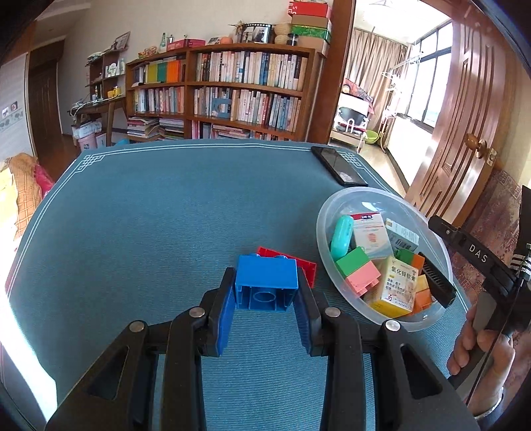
If you spun the picture half a turn, which of the black phone or the blue block at <266, 283> would sit higher in the frame?
1. the blue block
2. the black phone
Answer: 1
Would the black phone need a longer hook than the blue block at <266, 283> to pull it in to the camera?
1. yes
2. no
Answer: 1
Is it false that the black phone is closer to the camera than the blue block at <266, 283>?
1. yes
2. no
Answer: 1
If the image were displayed upside down on a monitor, which of the black phone or the blue block at <266, 283> would a viewer see further up the screen?
1. the blue block
2. the black phone
Answer: 1
